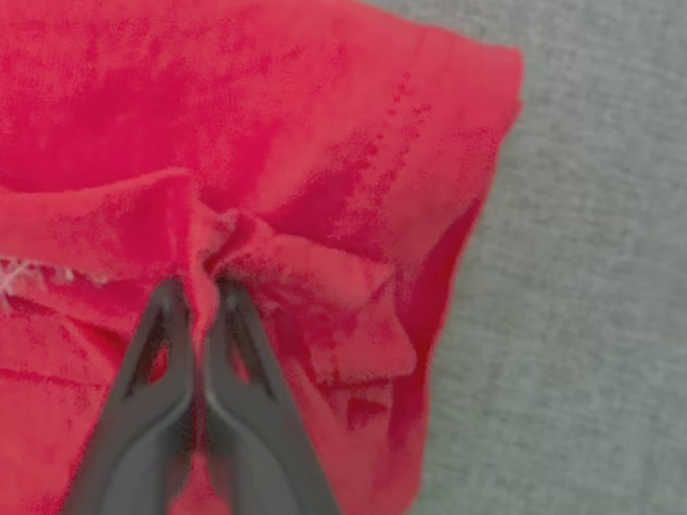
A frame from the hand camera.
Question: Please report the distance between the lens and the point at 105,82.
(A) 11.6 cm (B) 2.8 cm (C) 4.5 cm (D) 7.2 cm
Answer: (A)

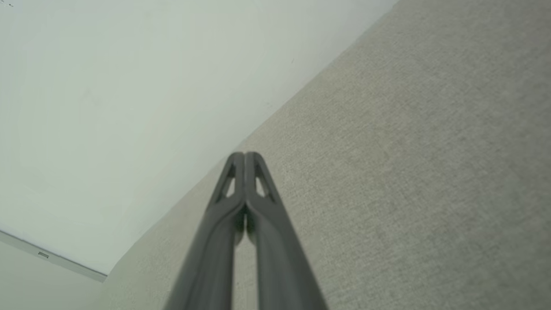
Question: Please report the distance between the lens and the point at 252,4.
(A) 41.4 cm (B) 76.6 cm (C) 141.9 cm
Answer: (A)

